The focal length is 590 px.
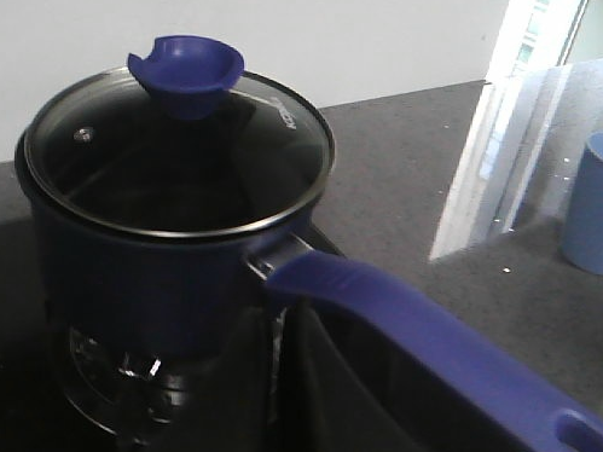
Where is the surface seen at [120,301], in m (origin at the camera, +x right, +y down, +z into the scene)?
(-0.088, 0.036, 0.289)

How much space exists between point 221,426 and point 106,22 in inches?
20.71

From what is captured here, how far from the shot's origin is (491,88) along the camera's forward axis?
862 millimetres

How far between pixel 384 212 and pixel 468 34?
1.218 feet

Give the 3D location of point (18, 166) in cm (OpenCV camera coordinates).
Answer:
(-13.8, -2.9, 28.6)

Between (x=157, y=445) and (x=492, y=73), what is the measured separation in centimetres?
91.5

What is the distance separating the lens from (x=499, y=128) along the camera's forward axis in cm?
75.7

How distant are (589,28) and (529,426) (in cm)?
177.6

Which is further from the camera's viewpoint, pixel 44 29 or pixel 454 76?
pixel 454 76

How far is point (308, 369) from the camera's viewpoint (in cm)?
8.9

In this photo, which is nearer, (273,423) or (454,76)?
(273,423)

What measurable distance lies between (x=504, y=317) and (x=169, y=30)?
0.40 m

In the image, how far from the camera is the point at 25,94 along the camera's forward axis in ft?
1.73

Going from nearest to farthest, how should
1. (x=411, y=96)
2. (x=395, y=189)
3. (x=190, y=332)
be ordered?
(x=190, y=332) < (x=395, y=189) < (x=411, y=96)

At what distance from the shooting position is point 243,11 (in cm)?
59.8

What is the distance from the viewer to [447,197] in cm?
61.5

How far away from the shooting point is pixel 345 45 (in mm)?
700

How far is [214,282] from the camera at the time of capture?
286mm

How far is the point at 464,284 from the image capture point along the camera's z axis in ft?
1.66

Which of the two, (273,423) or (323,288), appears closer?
(273,423)

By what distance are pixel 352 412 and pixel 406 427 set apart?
322 mm

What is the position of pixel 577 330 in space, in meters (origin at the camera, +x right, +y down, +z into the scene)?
(0.211, 0.079, 0.479)

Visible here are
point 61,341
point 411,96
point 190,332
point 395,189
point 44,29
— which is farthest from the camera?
point 411,96
